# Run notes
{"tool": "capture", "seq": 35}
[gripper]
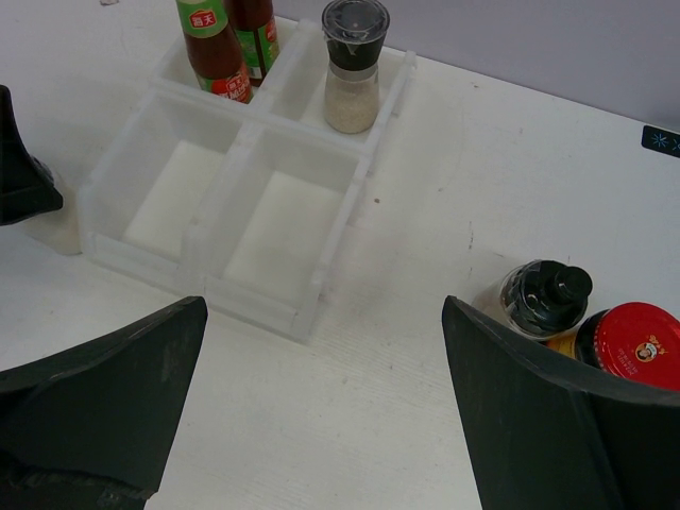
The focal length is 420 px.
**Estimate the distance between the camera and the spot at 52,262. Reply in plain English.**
The range from the camera to the spot at 52,262 is 17.3 inches.

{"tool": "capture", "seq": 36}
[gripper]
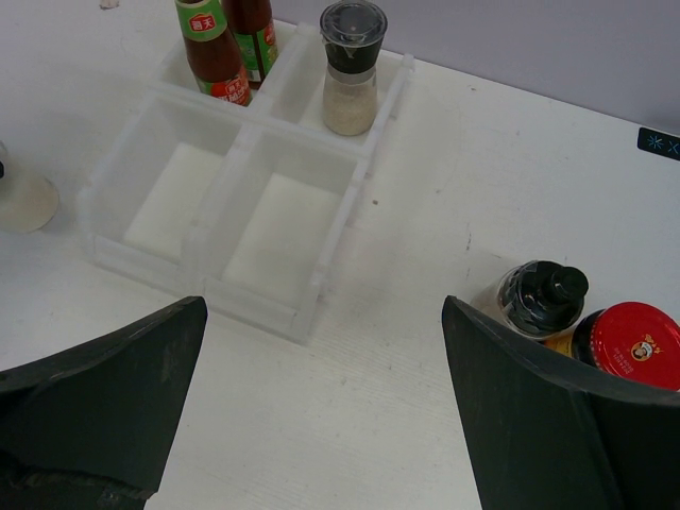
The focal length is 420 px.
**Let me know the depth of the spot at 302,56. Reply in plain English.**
Seen from the camera, the spot at 302,56 lies at a depth of 17.4 inches.

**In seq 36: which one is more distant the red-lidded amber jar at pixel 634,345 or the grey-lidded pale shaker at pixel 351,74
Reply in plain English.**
In terms of distance to the camera, between the red-lidded amber jar at pixel 634,345 and the grey-lidded pale shaker at pixel 351,74 the larger belongs to the grey-lidded pale shaker.

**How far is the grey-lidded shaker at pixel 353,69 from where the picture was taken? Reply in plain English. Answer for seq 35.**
The grey-lidded shaker at pixel 353,69 sits 16.0 inches from the camera.

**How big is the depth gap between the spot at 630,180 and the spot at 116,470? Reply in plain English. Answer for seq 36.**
Measured from the camera, the spot at 630,180 sits behind the spot at 116,470 by 15.4 inches.

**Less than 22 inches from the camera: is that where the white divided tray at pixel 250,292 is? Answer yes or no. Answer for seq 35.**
Yes.

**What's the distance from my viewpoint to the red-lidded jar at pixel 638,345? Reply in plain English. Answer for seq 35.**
From where the picture was taken, the red-lidded jar at pixel 638,345 is about 11.1 inches away.

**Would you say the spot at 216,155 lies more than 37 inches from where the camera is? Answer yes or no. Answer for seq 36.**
No.

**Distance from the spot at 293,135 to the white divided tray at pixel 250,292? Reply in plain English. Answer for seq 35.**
The 3D distance between the white divided tray at pixel 250,292 and the spot at 293,135 comes to 6.1 inches.

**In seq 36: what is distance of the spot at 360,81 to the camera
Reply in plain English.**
The spot at 360,81 appears at a camera distance of 16.6 inches.

